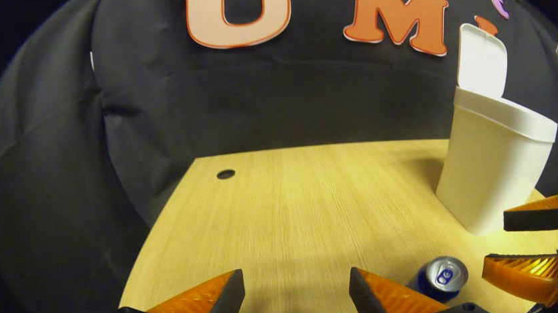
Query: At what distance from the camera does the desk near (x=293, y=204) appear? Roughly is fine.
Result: It's roughly 0.43 metres from the lens.
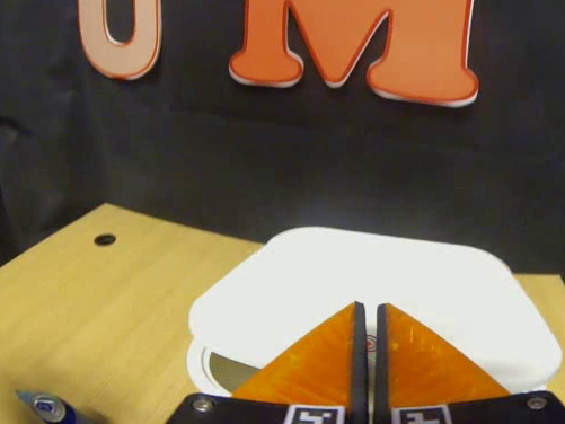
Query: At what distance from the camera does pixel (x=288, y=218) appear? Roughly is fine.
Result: It's roughly 0.66 metres from the lens.
